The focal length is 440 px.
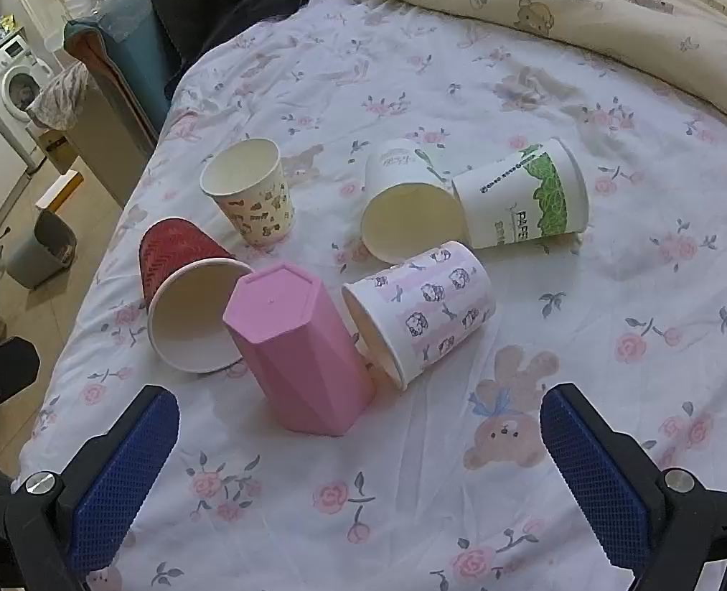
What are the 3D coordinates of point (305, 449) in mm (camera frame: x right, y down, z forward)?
(-35, 94, 257)

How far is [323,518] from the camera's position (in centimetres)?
22.6

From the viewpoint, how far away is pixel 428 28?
1.787ft

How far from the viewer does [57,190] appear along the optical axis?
5.541ft

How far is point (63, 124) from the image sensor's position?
2.409 ft

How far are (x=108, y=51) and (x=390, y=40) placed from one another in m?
0.407

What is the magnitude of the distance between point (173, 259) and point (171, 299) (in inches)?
1.17

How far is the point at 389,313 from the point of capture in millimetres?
229

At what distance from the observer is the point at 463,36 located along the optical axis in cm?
51.0

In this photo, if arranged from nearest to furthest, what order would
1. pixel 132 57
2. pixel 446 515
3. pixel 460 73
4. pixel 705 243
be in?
pixel 446 515 → pixel 705 243 → pixel 460 73 → pixel 132 57

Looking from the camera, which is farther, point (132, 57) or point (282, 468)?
point (132, 57)

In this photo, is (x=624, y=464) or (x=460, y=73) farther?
(x=460, y=73)

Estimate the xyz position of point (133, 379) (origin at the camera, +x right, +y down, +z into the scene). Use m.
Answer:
(-0.178, 0.068, 0.307)

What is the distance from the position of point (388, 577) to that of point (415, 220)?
0.219 metres

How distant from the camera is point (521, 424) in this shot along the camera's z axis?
8.99 inches

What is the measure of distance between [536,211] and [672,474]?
0.223 m

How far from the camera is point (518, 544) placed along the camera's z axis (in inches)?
6.86

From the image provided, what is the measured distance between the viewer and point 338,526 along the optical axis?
22.1 centimetres

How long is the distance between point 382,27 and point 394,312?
542 mm

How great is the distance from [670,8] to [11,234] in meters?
2.616

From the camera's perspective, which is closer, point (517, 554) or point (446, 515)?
point (517, 554)

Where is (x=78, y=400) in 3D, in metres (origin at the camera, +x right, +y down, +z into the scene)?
(-0.225, 0.087, 0.291)

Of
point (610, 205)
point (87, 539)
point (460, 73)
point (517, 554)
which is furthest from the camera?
point (460, 73)
